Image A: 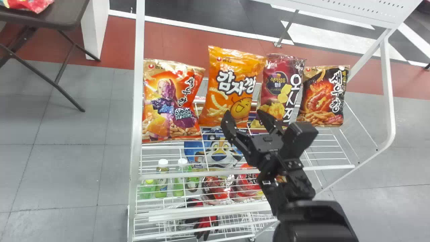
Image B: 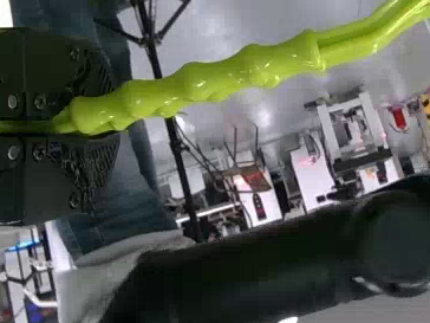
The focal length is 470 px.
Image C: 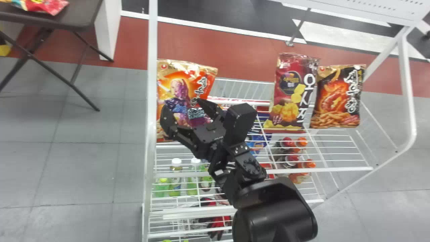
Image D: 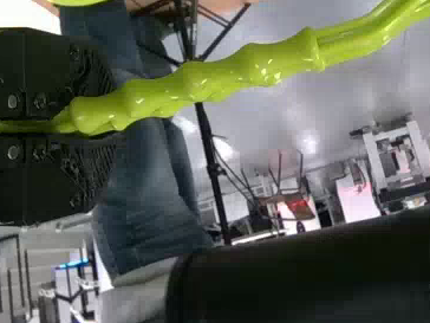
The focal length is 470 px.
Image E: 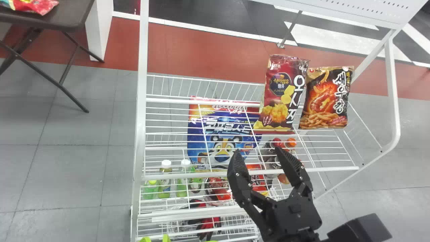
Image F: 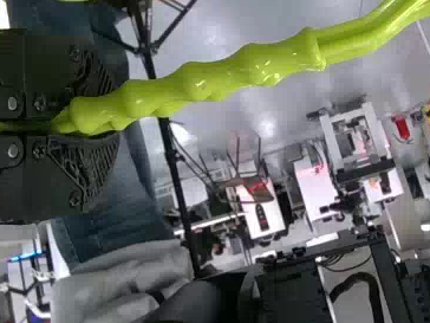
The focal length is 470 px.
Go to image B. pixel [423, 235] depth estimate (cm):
31.8
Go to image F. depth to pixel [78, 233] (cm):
127.1
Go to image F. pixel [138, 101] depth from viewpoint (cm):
16.5
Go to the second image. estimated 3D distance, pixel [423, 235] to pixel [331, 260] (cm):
6.8
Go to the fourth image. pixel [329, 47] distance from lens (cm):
17.4
